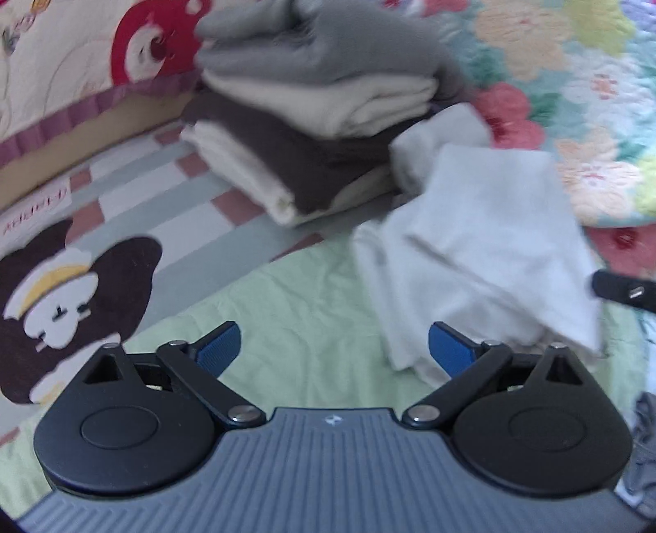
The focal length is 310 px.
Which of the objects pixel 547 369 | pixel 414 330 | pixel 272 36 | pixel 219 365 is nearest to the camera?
pixel 547 369

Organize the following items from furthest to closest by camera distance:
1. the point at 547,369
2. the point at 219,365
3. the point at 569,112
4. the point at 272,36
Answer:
the point at 569,112 → the point at 272,36 → the point at 219,365 → the point at 547,369

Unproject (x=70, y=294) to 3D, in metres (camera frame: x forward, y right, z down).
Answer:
(0.247, -0.292, 0.044)

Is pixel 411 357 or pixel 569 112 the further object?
pixel 569 112

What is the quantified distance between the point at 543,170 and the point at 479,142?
3.24 inches

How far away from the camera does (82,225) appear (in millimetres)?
316

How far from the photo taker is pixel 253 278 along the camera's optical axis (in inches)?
10.92

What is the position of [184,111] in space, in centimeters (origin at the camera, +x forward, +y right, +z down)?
(41.6, -23.9, -23.3)

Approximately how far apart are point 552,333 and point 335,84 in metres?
0.28

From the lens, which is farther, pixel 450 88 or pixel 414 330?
pixel 450 88

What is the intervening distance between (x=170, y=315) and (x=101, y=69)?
461 mm

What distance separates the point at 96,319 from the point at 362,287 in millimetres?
272

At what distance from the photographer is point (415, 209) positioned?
232 mm

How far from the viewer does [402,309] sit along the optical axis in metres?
0.21

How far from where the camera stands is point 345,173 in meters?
0.28

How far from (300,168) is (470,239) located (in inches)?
6.31

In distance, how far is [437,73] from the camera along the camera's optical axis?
11.82 inches

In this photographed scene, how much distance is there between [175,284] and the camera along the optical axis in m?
0.28

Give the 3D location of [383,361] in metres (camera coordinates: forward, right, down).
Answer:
(0.236, 0.042, 0.086)

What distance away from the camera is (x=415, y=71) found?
0.28 metres

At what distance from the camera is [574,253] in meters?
0.24

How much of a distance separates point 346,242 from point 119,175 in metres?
0.38

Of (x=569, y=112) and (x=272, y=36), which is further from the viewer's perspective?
(x=569, y=112)
